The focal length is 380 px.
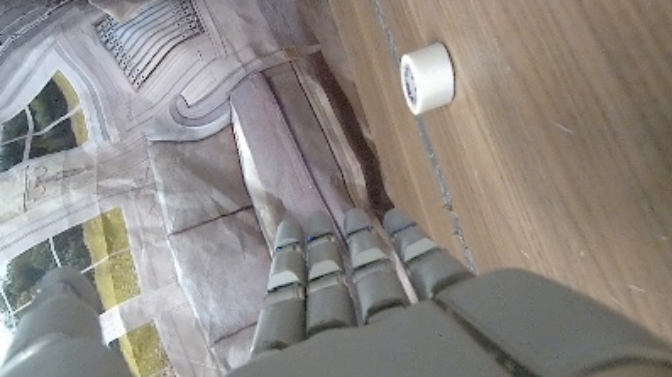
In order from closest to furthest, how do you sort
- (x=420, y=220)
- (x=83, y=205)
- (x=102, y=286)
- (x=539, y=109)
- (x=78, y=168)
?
(x=539, y=109)
(x=420, y=220)
(x=102, y=286)
(x=83, y=205)
(x=78, y=168)

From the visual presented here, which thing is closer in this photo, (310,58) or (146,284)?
(146,284)

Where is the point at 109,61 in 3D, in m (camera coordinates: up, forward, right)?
(0.218, 0.707, -0.431)

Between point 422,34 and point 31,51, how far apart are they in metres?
0.79

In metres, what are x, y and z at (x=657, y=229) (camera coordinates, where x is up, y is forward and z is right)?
(-0.015, 0.148, 0.114)

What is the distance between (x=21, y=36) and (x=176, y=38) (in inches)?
13.74

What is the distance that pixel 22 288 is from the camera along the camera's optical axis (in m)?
0.56

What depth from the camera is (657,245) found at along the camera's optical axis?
0.15 m

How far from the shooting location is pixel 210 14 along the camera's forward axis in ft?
2.27

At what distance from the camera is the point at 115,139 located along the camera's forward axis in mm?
690

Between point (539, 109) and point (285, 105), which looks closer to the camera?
point (539, 109)

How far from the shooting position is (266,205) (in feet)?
2.07

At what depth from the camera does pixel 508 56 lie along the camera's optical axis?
0.22m

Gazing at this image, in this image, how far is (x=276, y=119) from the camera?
0.65 metres

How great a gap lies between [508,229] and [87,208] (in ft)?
2.04

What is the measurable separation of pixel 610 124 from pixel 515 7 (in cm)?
7.2

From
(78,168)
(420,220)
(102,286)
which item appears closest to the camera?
(420,220)

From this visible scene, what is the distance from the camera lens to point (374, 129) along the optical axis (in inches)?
24.20

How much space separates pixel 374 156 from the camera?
658 mm

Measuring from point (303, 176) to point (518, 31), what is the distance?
1.497 ft

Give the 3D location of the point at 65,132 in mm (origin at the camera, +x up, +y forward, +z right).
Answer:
(102, 718, -540)

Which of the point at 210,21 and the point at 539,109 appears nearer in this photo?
the point at 539,109

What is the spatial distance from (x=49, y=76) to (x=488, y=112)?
0.84 meters
